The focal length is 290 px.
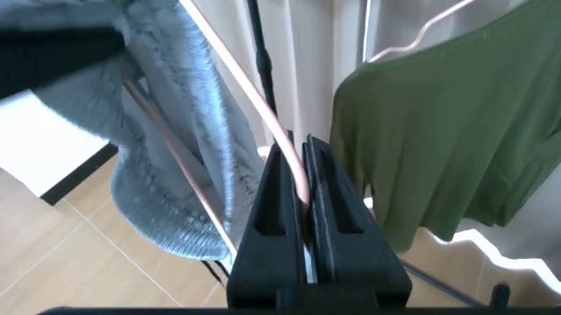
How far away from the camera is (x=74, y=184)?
5.432 ft

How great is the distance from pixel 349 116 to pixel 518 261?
98.8 centimetres

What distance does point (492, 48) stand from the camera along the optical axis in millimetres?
347

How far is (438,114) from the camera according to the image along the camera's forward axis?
430 mm

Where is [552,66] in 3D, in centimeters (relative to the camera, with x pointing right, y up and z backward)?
(34.6, 11.6, -35.2)

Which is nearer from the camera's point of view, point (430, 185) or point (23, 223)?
point (430, 185)

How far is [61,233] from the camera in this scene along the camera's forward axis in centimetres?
144.5

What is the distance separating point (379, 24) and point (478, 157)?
1.157ft

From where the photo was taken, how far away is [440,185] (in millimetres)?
566

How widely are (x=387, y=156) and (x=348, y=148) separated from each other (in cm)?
7.9

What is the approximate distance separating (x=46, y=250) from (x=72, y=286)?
0.290 meters

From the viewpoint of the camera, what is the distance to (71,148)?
164.2cm

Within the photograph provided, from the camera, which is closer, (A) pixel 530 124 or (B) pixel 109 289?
(A) pixel 530 124

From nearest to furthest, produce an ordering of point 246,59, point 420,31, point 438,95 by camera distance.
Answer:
point 438,95 → point 420,31 → point 246,59

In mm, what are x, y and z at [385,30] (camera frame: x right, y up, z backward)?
(243, 289, -632)

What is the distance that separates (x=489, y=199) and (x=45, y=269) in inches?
69.61

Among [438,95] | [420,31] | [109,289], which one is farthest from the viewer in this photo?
[109,289]

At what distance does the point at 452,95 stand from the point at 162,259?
1.276 m

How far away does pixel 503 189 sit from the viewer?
0.540 metres

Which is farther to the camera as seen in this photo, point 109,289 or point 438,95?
point 109,289

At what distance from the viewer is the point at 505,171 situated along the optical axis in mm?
509

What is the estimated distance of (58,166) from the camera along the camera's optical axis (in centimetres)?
160.9

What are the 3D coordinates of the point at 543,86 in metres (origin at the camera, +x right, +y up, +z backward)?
(0.354, 0.096, -0.371)
